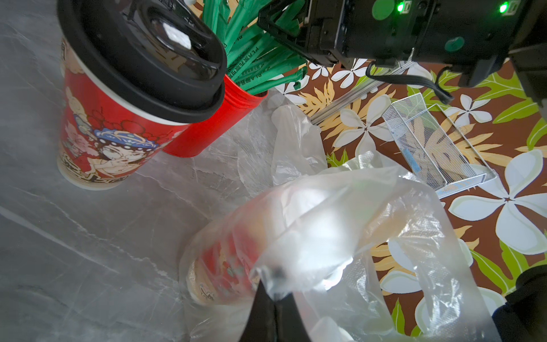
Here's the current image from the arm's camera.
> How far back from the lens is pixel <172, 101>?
That's 10.8 centimeters.
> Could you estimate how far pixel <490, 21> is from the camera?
Roughly 12.2 centimeters.
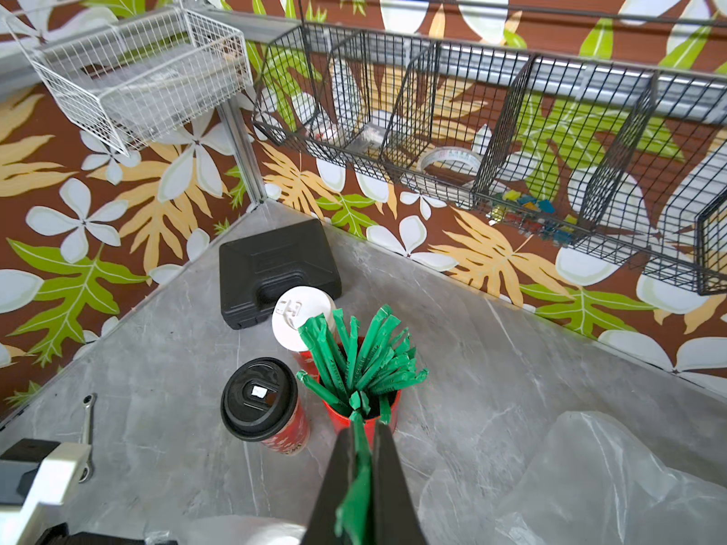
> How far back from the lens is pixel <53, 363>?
That's 59.0 centimeters.
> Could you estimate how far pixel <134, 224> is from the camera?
Roughly 62.6 centimeters.
